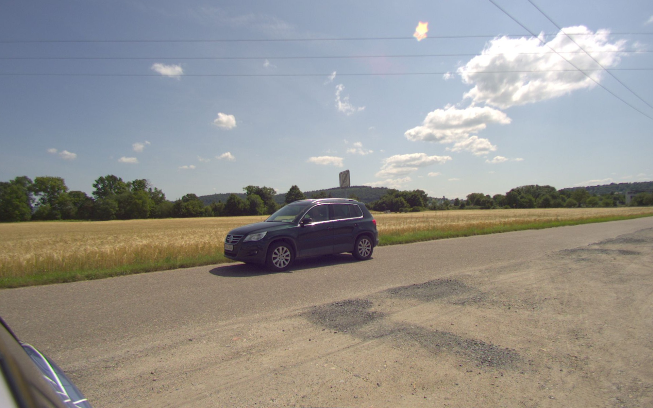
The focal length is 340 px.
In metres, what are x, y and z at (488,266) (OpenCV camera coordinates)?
(4.12, 1.53, 8.37)

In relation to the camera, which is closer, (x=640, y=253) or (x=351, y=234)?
(x=351, y=234)

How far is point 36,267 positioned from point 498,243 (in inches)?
577

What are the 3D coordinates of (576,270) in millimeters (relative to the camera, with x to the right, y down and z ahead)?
(5726, 1479, 7600)

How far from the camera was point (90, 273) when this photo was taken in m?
7.52

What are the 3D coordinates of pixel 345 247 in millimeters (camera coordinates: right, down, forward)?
(616, 1122, 8757)

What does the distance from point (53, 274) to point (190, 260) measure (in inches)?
120

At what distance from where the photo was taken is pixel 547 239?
14.7m

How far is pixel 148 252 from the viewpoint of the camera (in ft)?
31.7

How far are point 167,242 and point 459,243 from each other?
10.8 metres

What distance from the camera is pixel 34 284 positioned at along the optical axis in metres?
6.86

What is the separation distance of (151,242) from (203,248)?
1511 mm

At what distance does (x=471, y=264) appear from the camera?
8690 mm

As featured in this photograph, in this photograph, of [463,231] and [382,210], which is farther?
[463,231]

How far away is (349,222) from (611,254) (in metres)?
7.97

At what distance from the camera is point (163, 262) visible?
997 cm

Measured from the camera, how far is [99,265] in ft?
29.4

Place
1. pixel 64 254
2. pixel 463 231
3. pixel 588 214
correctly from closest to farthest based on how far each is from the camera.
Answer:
pixel 64 254 → pixel 463 231 → pixel 588 214

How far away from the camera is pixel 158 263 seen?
31.6 feet

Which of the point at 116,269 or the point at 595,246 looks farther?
the point at 595,246

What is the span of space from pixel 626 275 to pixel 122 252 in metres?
11.9

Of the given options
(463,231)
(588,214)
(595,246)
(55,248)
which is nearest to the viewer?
(55,248)

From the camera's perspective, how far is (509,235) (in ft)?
55.3
